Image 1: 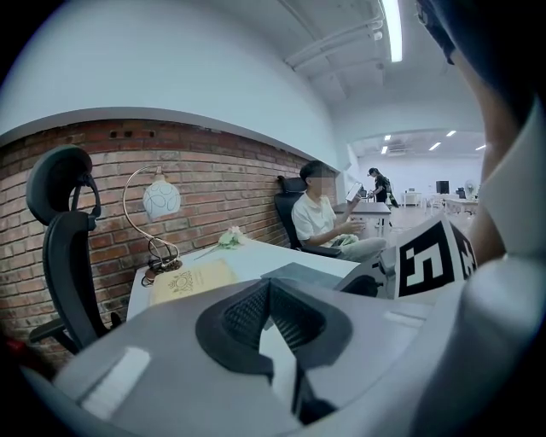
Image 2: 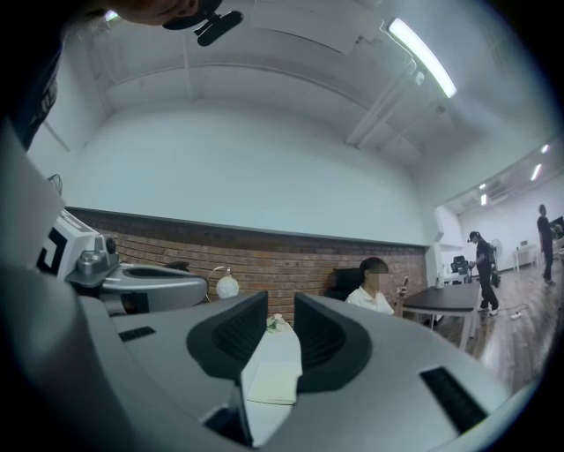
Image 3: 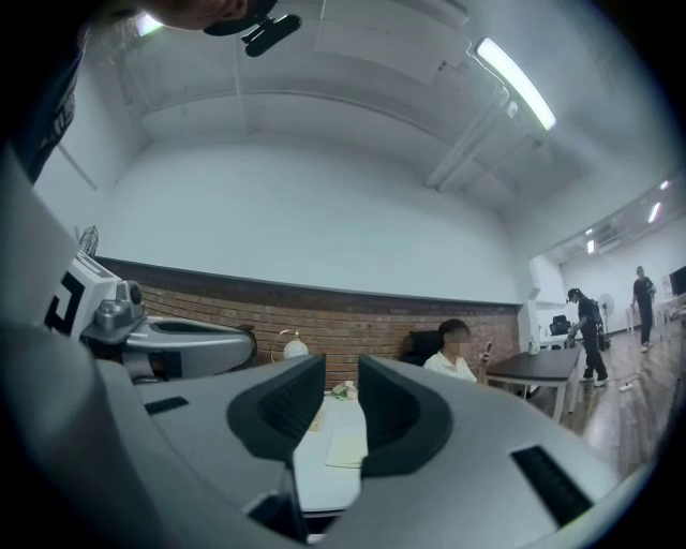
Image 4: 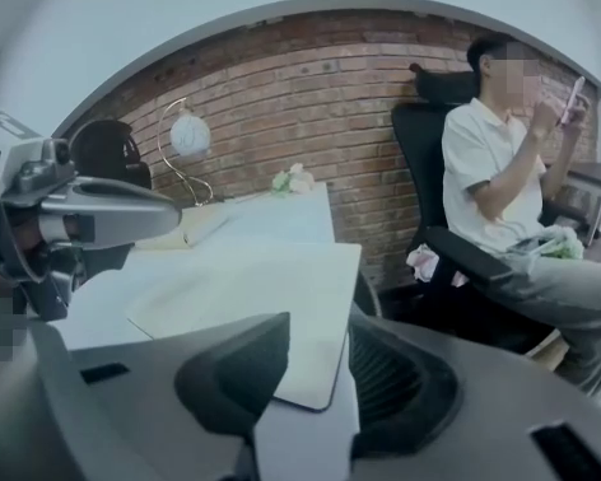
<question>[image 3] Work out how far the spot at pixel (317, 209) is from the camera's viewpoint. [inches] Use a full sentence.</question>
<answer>Looking through the camera, the spot at pixel (317, 209) is about 46.3 in away.</answer>
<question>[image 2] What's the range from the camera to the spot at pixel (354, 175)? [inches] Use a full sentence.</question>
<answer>The depth of the spot at pixel (354, 175) is 55.3 in.</answer>
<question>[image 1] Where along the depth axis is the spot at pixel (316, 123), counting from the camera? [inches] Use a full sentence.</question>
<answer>Relative to the camera, the spot at pixel (316, 123) sits at a depth of 62.9 in.</answer>
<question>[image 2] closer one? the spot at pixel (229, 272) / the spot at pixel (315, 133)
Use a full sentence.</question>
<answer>Between the spot at pixel (315, 133) and the spot at pixel (229, 272), the nearer to the camera turns out to be the spot at pixel (229, 272).</answer>
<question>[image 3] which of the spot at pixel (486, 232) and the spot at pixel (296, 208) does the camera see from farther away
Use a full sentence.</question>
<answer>Measured from the camera, the farther of the spot at pixel (486, 232) and the spot at pixel (296, 208) is the spot at pixel (486, 232).</answer>
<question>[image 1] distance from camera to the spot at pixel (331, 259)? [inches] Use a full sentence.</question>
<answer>The camera sees the spot at pixel (331, 259) at a depth of 16.6 in.</answer>
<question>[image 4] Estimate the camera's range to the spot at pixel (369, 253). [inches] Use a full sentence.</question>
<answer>The camera is separated from the spot at pixel (369, 253) by 35.7 in.</answer>
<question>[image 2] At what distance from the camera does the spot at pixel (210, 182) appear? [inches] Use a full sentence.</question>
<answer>The distance from the camera to the spot at pixel (210, 182) is 35.7 in.</answer>
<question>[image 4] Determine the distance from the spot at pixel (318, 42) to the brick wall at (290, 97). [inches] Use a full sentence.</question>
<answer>The real-world distance between the spot at pixel (318, 42) and the brick wall at (290, 97) is approximately 9.8 in.</answer>
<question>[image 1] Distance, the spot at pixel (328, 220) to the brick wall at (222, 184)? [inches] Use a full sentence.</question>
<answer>distance from the spot at pixel (328, 220) to the brick wall at (222, 184) is roughly 32.8 in</answer>
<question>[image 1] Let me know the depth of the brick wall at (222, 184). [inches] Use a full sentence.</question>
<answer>Along the camera's viewing axis, the brick wall at (222, 184) is 29.3 in out.</answer>
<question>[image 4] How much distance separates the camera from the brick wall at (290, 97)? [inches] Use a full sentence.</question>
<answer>Along the camera's viewing axis, the brick wall at (290, 97) is 24.1 in out.</answer>
